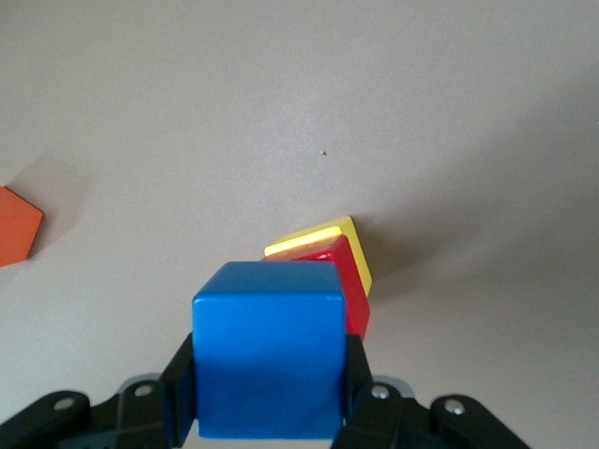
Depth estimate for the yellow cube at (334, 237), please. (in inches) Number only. 9.1
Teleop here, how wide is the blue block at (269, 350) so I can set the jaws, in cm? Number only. 4.8
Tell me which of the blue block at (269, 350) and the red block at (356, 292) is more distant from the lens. red block
